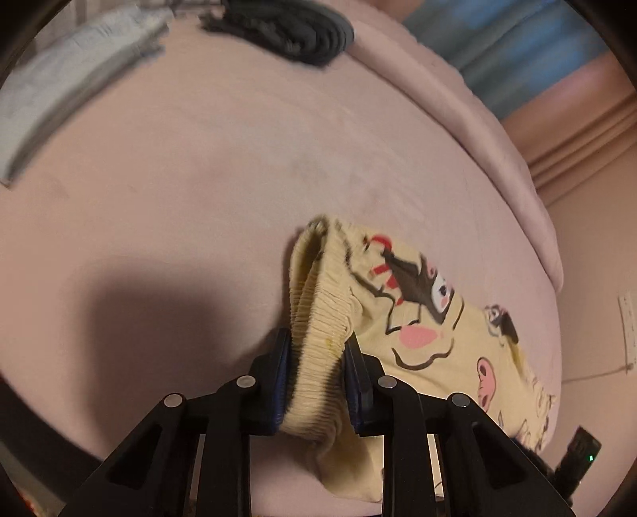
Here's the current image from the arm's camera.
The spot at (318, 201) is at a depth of eighteen centimetres.
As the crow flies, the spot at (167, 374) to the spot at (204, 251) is seven centimetres.
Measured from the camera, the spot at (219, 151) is fifteen centimetres away.
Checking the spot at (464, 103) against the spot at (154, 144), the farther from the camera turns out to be the spot at (464, 103).
